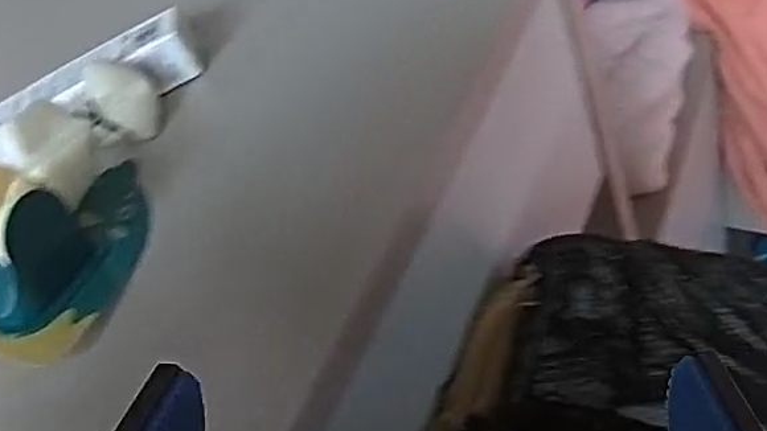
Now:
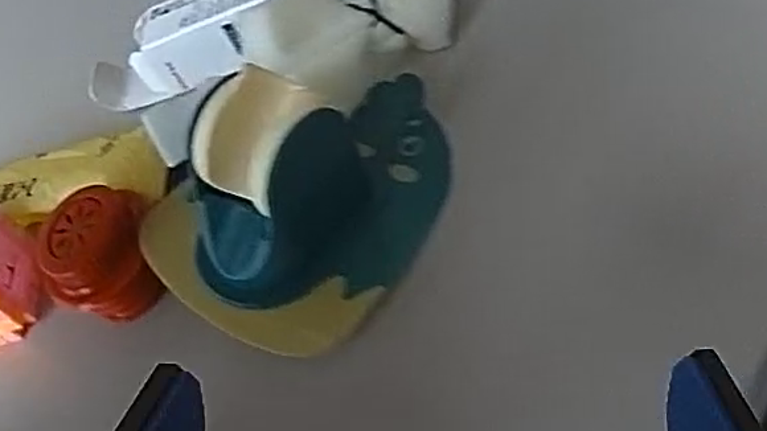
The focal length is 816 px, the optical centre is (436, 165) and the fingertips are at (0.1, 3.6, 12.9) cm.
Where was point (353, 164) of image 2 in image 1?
[79, 231]
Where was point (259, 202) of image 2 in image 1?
[1, 259]
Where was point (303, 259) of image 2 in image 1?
[45, 300]
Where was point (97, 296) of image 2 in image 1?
out of view
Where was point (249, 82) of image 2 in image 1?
out of view
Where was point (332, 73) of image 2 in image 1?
[65, 165]
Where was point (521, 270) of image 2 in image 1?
[189, 292]
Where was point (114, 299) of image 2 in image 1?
out of view
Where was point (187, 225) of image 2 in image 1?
out of view
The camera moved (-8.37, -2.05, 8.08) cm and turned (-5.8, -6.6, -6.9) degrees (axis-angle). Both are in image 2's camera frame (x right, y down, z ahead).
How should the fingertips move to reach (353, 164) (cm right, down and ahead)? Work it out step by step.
Same point in image 1: (79, 231)
Lens distortion: too large to triangulate
Estimated depth: about 22.5 cm
Right of the camera = (x - centre x) * depth / focal length = (353 - 436) * 22.5 / 816 = -2.3 cm
Down from the camera = (y - centre y) * depth / focal length = (164 - 165) * 22.5 / 816 = 0.0 cm
From the fingertips = (right, down, depth) - fingertips = (-2.3, 0.0, 22.5) - (0.1, 3.6, 12.9) = (-2.4, -3.6, 9.6) cm
Is that point where the fingertips would close? no
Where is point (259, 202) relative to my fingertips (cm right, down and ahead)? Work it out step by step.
Same point in image 1: (1, 259)
Lens distortion: too large to triangulate
Estimated depth: about 20.4 cm
Right of the camera = (x - centre x) * depth / focal length = (259 - 436) * 20.4 / 816 = -4.4 cm
Down from the camera = (y - centre y) * depth / focal length = (202 - 165) * 20.4 / 816 = 0.9 cm
From the fingertips = (right, down, depth) - fingertips = (-4.4, 0.9, 20.4) - (0.1, 3.6, 12.9) = (-4.5, -2.7, 7.5) cm
Is that point where the fingertips would close? no
